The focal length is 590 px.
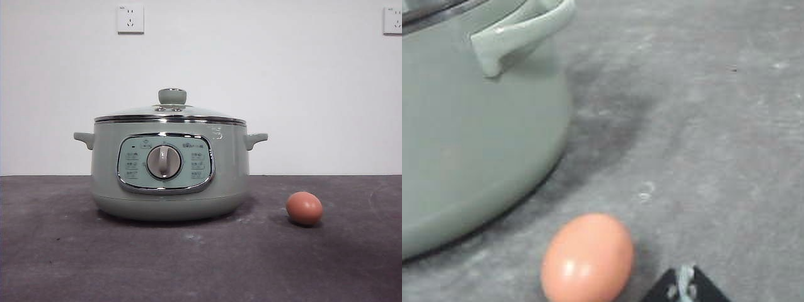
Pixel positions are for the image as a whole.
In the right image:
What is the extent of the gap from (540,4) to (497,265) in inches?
6.18

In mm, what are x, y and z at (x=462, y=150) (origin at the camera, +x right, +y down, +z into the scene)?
(-75, 0, 336)

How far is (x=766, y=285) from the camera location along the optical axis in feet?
0.953

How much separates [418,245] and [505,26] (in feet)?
0.428

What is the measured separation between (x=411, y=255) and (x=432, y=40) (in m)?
0.122

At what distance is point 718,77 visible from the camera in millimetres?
510

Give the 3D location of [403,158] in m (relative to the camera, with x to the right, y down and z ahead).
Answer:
(-0.100, 0.004, 0.321)

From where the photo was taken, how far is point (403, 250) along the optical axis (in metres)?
0.344

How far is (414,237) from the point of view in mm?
340

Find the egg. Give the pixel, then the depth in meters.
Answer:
[587,264], 0.286 meters

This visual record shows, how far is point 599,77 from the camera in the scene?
1.831 ft

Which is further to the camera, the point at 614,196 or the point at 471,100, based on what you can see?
the point at 614,196

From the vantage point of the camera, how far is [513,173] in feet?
1.188

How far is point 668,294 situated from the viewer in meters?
0.111

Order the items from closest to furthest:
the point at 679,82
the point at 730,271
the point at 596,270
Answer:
the point at 596,270, the point at 730,271, the point at 679,82

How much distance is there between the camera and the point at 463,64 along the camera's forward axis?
32.5cm

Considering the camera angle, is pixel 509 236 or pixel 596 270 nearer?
pixel 596 270

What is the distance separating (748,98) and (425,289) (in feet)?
0.890
